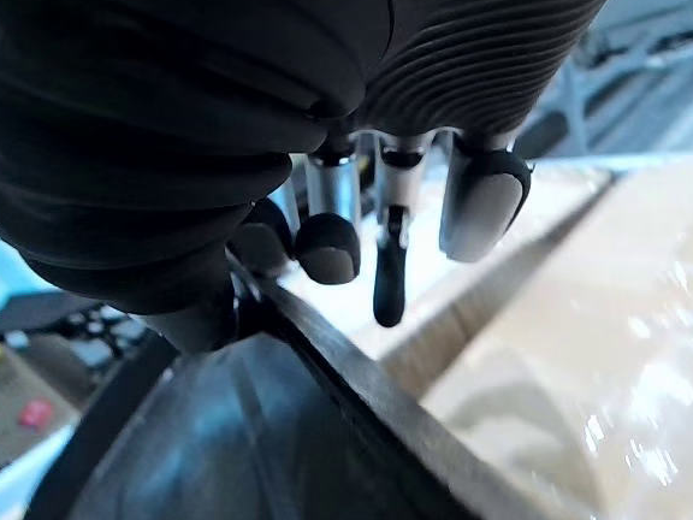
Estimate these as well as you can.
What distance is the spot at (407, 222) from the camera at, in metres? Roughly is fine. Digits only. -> 0.12
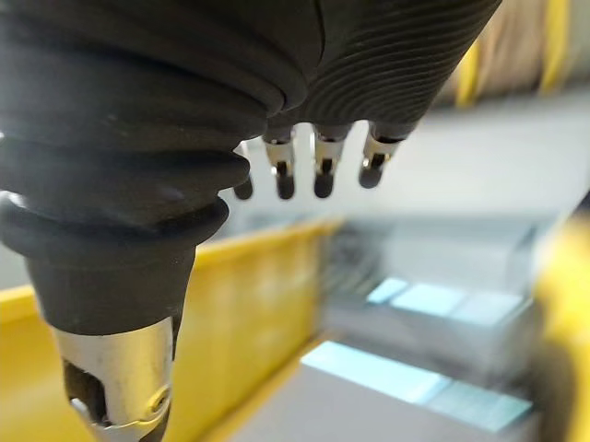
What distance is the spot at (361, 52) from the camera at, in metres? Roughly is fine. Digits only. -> 0.07
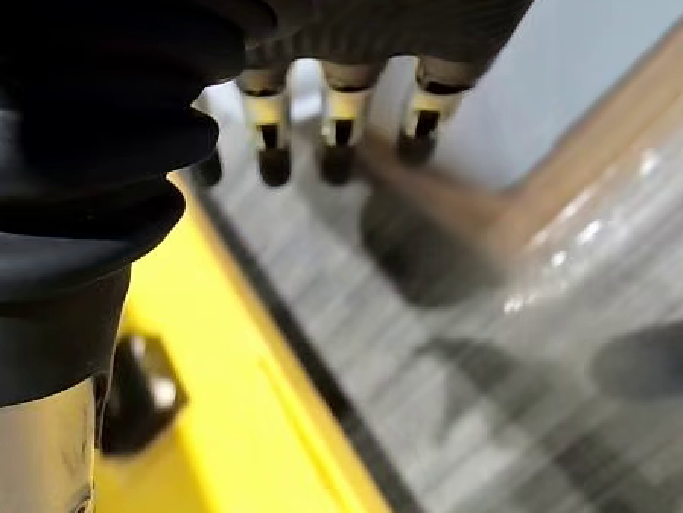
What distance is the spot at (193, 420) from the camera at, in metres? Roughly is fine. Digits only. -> 0.47
